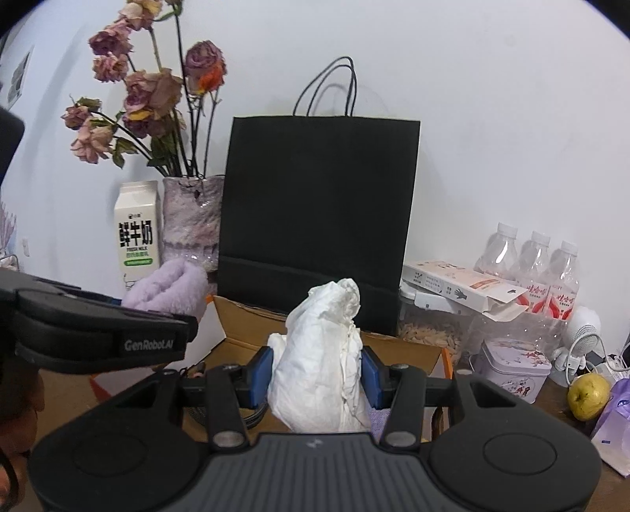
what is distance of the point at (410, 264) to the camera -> 37.8 centimetres
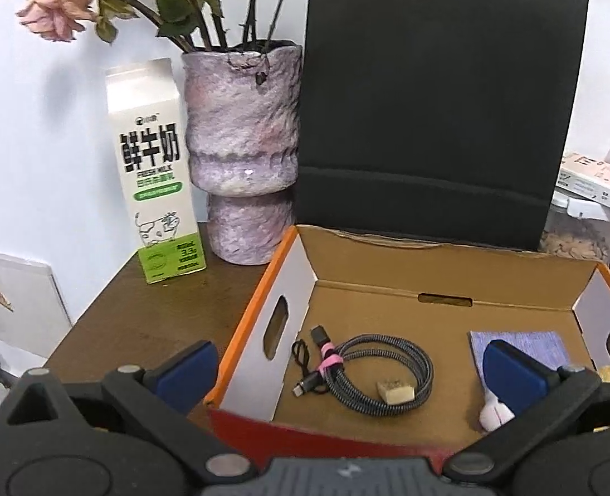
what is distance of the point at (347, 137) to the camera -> 38.0 centimetres
